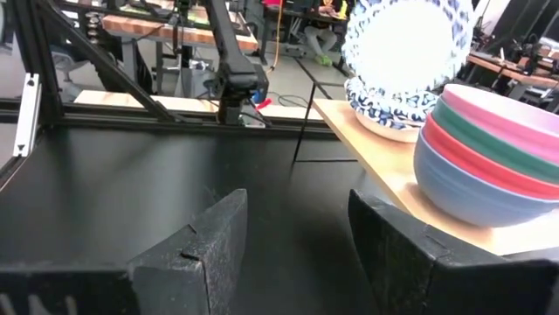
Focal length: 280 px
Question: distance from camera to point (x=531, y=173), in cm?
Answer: 23.5 centimetres

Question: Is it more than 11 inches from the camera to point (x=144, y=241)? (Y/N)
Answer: Y

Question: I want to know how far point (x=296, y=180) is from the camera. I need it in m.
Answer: 0.574 metres

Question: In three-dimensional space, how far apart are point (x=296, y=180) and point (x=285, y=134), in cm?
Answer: 18.5 centimetres

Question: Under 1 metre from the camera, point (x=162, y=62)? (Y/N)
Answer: N

